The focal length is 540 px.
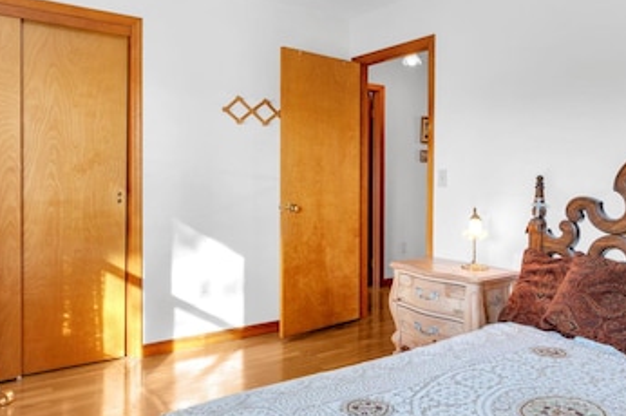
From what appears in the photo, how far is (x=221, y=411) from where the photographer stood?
1.65m

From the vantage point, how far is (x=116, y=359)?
11.8ft

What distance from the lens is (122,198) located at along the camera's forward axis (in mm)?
3582

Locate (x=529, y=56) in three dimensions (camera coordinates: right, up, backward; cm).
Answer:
(126, 88, -303)

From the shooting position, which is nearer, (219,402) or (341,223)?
(219,402)

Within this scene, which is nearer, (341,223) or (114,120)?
(114,120)

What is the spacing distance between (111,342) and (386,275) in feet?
9.88

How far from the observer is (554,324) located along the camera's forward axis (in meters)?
2.38

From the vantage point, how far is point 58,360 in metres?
3.43

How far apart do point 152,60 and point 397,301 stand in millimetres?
2232

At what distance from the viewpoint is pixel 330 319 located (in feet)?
13.8

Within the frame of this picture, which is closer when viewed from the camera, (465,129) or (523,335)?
(523,335)

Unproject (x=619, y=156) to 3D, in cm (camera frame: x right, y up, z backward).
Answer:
(154, 26, -261)

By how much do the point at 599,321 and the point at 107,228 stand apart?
9.44 ft

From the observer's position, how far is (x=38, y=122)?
3271 mm

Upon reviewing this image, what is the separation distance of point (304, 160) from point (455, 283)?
5.24ft

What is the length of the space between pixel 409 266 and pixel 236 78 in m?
1.86

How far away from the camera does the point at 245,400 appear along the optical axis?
68.0 inches

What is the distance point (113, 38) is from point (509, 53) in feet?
8.28

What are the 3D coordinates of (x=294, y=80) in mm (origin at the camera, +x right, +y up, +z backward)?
(-132, 941, -3901)

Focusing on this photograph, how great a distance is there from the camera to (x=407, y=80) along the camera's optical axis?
5.69 metres

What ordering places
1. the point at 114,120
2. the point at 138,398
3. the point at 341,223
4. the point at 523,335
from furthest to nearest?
the point at 341,223
the point at 114,120
the point at 138,398
the point at 523,335

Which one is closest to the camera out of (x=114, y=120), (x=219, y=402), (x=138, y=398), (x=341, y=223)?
(x=219, y=402)
